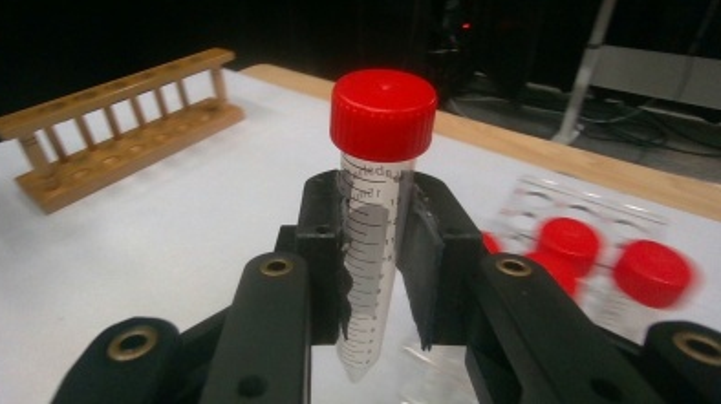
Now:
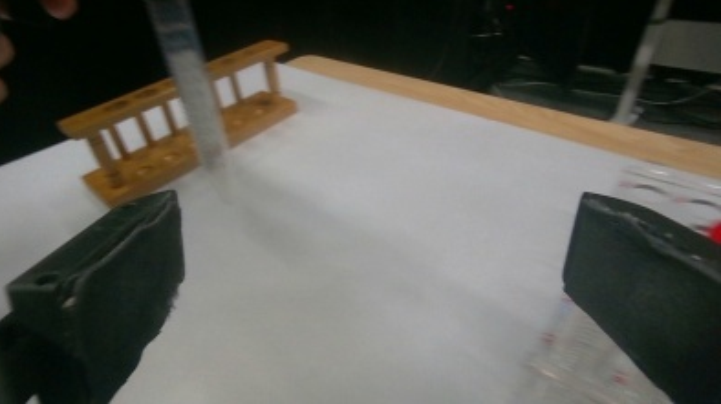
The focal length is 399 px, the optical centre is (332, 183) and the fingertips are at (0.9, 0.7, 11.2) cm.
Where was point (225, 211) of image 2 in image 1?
[158, 214]
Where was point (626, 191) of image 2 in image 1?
[519, 197]
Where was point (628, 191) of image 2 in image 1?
[520, 197]
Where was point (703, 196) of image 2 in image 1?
[579, 202]
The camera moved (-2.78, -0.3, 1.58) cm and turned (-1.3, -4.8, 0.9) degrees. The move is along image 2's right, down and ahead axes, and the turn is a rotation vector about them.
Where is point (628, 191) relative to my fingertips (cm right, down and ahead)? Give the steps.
Same point in image 1: (520, 197)
Lens distortion: small
Corrected for the turn = (520, 197) rotated by (1.3, 4.8, -0.9) degrees = (563, 185)
Shift in x = 563 - 628 = -65 px
Pixels from centre = 563 - 332 = 231 px
Depth = (focal length * move right - pixels from centre * move ahead) / shift = (399 * (-2.78) - 231 * 1.58) / (-65) = (-1109.22 - 364.98) / (-65) = -1474.2 / (-65) = 22.7 cm
Right of the camera: about 17.0 cm
Down from the camera: about 0.4 cm
From the fingertips = (right, down, depth) - fingertips = (17.0, 0.4, 22.7) - (0.9, 0.7, 11.2) = (16.1, -0.3, 11.5) cm
Between the fingers? no
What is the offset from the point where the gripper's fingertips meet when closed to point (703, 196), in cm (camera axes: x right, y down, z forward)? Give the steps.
Same point in image 1: (579, 202)
Lens distortion: small
Corrected for the turn = (579, 202) rotated by (1.3, 4.8, -0.9) degrees = (628, 189)
Shift in x = 628 - 703 = -75 px
Pixels from centre = 628 - 332 = 296 px
Depth = (focal length * move right - pixels from centre * move ahead) / shift = (399 * (-2.78) - 296 * 1.58) / (-75) = (-1109.22 - 467.68) / (-75) = -1576.9 / (-75) = 21.0 cm
Right of the camera: about 19.7 cm
Down from the camera: about 0.7 cm
From the fingertips = (right, down, depth) - fingertips = (19.7, 0.7, 21.0) - (0.9, 0.7, 11.2) = (18.8, 0.0, 9.8) cm
Between the fingers? no
